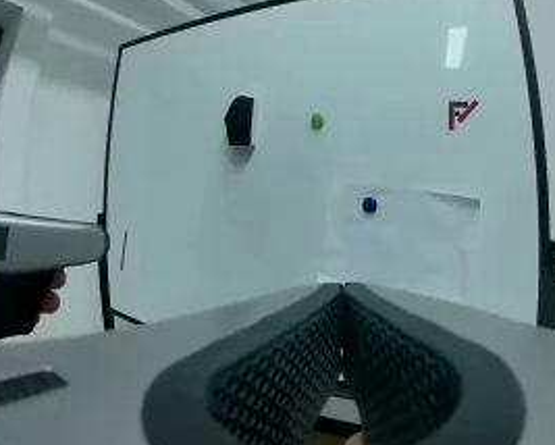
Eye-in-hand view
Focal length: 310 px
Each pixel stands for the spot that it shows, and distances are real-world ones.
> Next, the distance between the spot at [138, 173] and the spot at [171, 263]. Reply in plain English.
Estimated: 280 mm.
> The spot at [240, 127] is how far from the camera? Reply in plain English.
That's 694 mm.
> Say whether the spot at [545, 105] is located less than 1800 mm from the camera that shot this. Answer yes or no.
yes
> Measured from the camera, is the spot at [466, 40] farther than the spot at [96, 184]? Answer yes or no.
no
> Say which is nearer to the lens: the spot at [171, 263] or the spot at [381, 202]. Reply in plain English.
I'd say the spot at [381, 202].
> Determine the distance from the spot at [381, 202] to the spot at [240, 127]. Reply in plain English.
Estimated: 352 mm.
